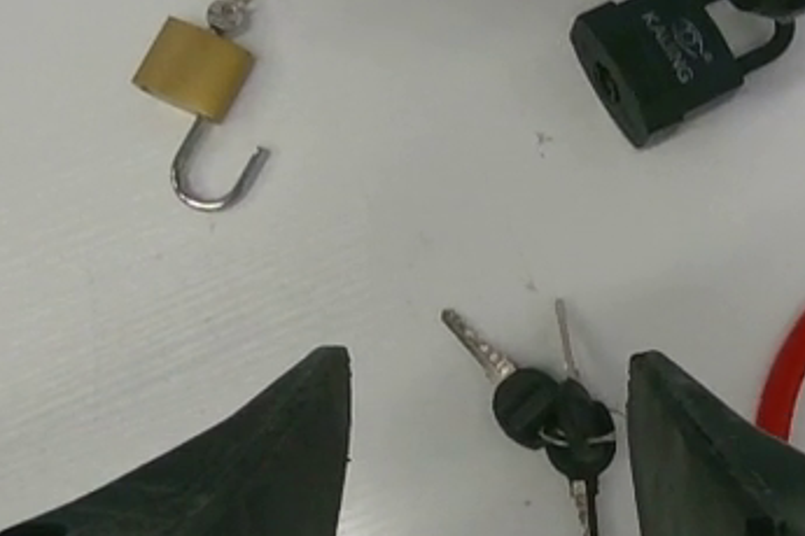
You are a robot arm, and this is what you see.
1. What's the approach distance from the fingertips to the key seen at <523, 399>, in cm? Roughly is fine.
Approximately 9 cm.
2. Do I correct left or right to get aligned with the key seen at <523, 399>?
Right.
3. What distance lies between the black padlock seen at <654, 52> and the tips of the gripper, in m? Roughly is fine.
Approximately 0.23 m.
